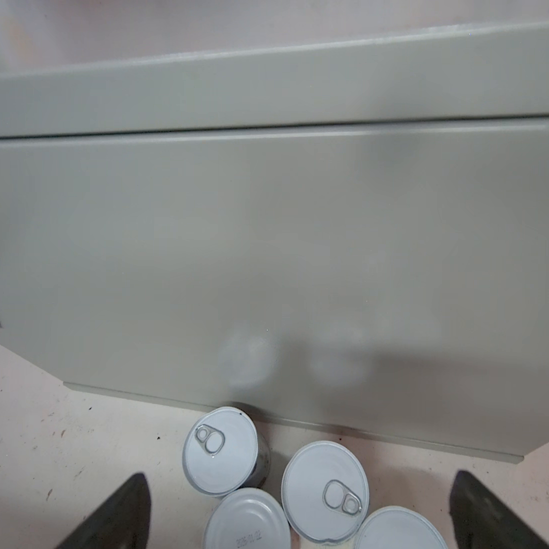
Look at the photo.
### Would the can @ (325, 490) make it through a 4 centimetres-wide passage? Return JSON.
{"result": false}

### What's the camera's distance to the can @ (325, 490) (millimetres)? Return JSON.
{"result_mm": 289}

